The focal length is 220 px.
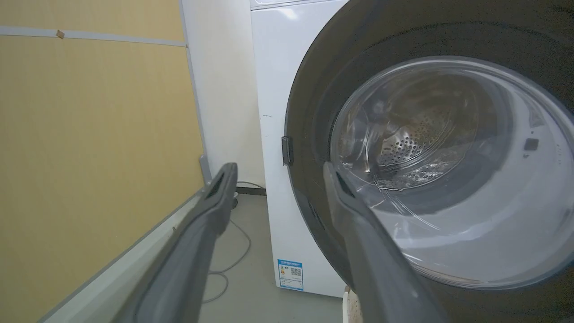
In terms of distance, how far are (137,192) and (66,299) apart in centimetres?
36.6

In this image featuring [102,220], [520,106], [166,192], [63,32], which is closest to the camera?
[520,106]

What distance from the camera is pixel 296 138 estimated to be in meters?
0.436

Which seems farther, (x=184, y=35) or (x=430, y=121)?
(x=184, y=35)

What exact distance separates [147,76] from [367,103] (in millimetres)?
804

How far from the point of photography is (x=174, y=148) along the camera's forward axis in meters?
0.972

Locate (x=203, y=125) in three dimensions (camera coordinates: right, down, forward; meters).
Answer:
(-0.425, -0.157, 1.141)

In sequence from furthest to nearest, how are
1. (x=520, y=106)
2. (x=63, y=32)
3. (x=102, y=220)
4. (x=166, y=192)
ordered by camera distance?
(x=166, y=192)
(x=102, y=220)
(x=63, y=32)
(x=520, y=106)

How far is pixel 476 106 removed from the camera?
14.90 inches

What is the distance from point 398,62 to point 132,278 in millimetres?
1020

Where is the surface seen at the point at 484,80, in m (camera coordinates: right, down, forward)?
(0.333, -0.127, 0.351)

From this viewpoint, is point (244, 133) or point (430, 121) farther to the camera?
point (244, 133)

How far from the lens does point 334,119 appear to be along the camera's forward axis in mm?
438

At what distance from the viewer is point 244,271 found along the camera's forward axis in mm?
762

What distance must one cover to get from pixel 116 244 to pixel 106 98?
1.624ft

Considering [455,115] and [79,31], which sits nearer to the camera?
[455,115]

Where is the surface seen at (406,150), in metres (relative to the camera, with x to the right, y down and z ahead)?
(0.257, -0.012, 0.460)

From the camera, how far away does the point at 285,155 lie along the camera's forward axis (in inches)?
17.50

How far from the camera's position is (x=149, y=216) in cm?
87.1

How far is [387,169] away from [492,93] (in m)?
0.225

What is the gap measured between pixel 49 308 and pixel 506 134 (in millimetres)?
1160

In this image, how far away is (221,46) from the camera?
971mm

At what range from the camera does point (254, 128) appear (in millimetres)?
1070
